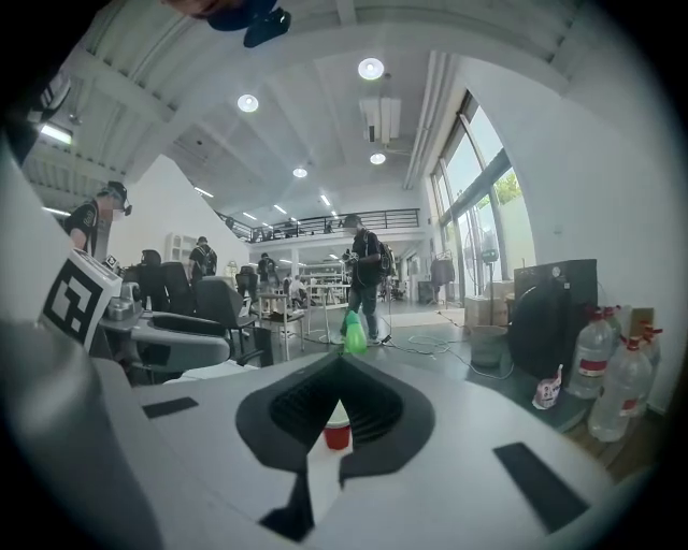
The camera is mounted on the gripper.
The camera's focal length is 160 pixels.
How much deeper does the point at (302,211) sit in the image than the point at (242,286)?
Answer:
12.5 feet behind.
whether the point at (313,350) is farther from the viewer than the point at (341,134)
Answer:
No.
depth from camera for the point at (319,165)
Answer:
Depth: 18.8 feet.
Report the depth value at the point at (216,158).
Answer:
I'd say 14.7 feet.
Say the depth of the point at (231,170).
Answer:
The point at (231,170) sits about 17.2 feet away.
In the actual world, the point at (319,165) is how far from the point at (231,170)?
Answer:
That's roughly 12.0 feet.
